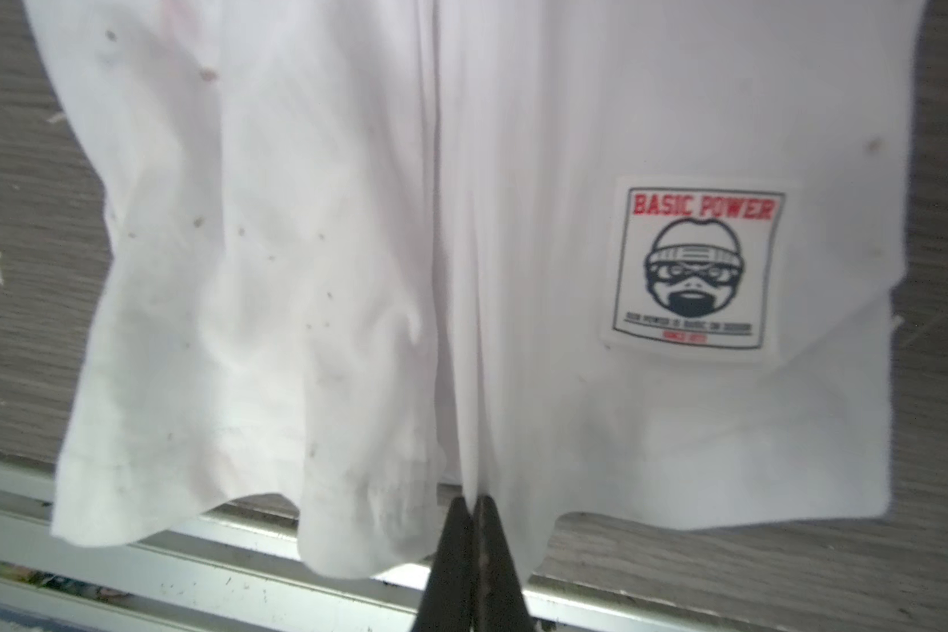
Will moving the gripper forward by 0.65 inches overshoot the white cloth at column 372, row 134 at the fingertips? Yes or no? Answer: No.
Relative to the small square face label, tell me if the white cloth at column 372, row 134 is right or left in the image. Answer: Left.
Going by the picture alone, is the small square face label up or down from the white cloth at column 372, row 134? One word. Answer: Down.
